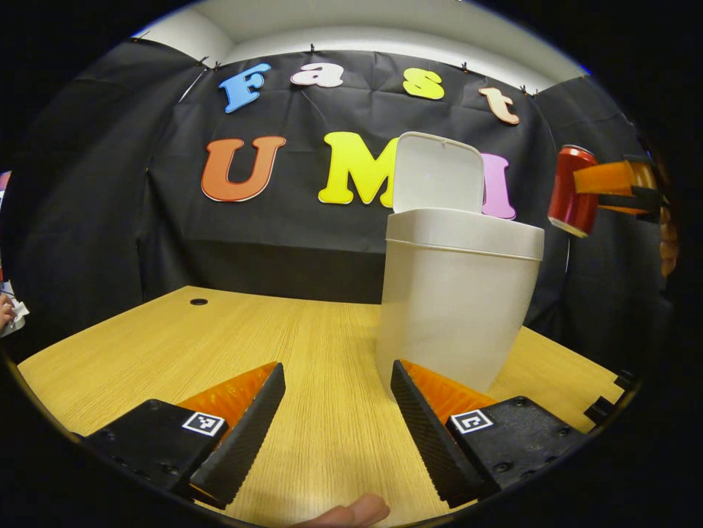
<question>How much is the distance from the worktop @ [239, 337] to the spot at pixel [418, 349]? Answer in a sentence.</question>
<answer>As the crow flies, the worktop @ [239, 337] to the spot at pixel [418, 349] is 340 mm.</answer>
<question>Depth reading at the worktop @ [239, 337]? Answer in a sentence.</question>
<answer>The z-distance from the camera to the worktop @ [239, 337] is 401 mm.</answer>
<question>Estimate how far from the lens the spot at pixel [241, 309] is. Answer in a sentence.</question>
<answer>The camera sees the spot at pixel [241, 309] at a depth of 538 mm.</answer>
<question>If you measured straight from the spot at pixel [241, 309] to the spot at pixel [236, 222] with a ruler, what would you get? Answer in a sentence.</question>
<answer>The 3D distance between the spot at pixel [241, 309] and the spot at pixel [236, 222] comes to 311 mm.</answer>
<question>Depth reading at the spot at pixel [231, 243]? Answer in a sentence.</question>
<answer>The depth at the spot at pixel [231, 243] is 653 mm.</answer>
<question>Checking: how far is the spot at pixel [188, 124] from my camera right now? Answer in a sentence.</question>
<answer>From where the picture was taken, the spot at pixel [188, 124] is about 587 mm away.</answer>
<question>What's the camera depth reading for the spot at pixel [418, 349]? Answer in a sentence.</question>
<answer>From where the picture was taken, the spot at pixel [418, 349] is about 245 mm away.</answer>
